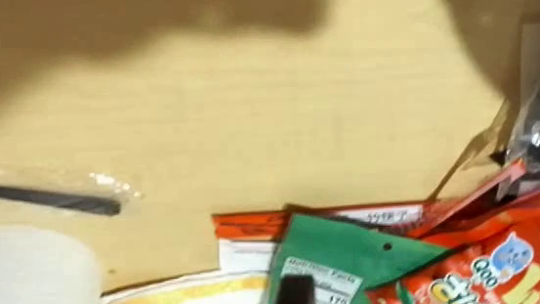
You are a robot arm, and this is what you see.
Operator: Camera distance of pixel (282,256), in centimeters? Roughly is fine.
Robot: About 52 cm
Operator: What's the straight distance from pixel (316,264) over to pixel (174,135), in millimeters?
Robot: About 139 mm
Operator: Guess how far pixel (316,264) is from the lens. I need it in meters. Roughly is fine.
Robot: About 0.52 m
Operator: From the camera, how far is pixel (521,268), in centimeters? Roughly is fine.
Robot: About 50 cm
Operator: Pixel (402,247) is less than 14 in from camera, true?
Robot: No
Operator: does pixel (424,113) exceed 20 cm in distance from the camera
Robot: Yes
